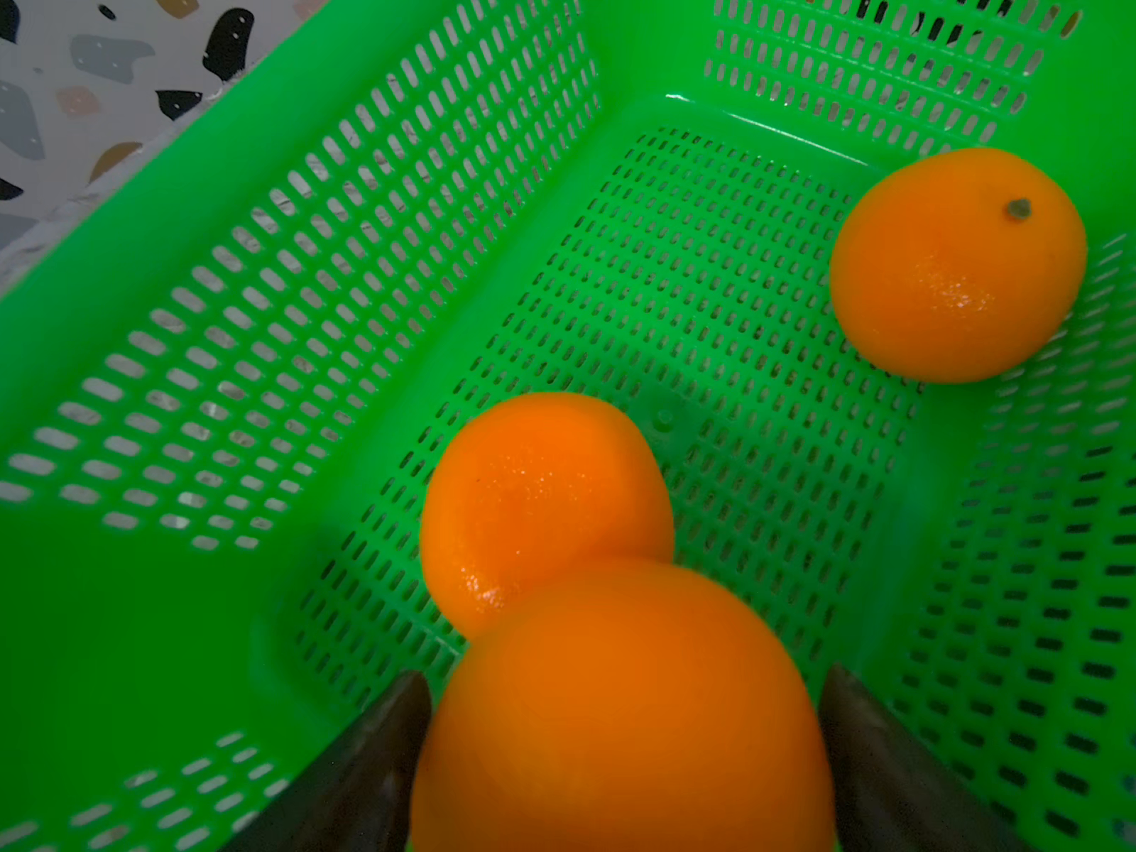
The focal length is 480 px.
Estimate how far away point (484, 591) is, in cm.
11.9
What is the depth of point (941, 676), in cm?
13.5
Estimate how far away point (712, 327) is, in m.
0.20
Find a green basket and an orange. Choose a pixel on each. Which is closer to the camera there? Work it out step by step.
Green basket: pixel (490, 199), depth ≈ 20.4 cm
Orange: pixel (963, 250), depth ≈ 14.4 cm
Comparison: 14.4 < 20.4
Answer: orange
